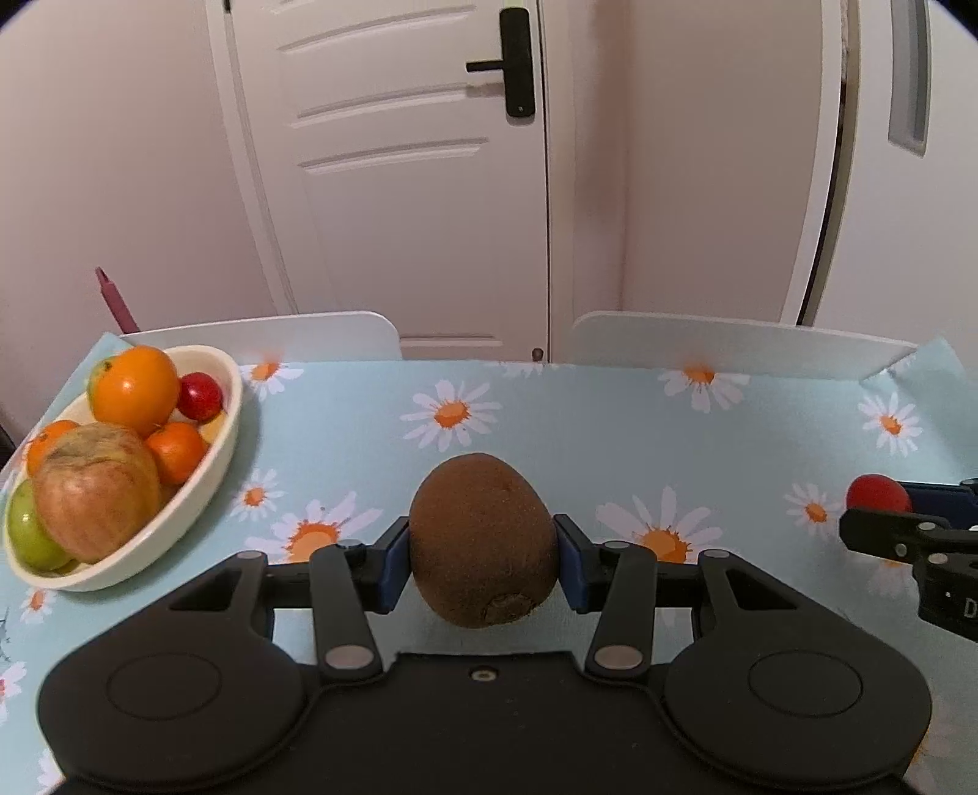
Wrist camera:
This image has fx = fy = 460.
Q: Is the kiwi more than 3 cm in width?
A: Yes.
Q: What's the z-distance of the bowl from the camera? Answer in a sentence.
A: That's 19 cm.
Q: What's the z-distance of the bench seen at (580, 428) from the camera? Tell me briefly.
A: Estimated at 23 cm.
